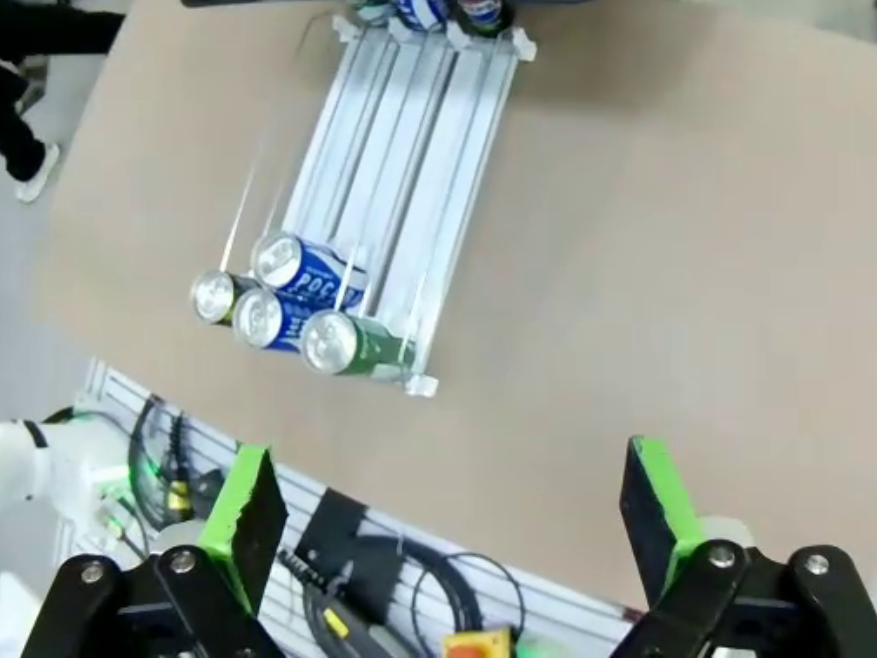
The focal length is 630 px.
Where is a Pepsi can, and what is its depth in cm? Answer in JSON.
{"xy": [303, 270], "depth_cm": 52.8}
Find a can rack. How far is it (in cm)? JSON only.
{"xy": [385, 188], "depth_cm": 66.4}
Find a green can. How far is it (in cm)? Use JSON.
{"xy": [343, 345], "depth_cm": 49.4}
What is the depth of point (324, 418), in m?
0.64
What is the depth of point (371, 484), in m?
0.61
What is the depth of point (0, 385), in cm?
210.5
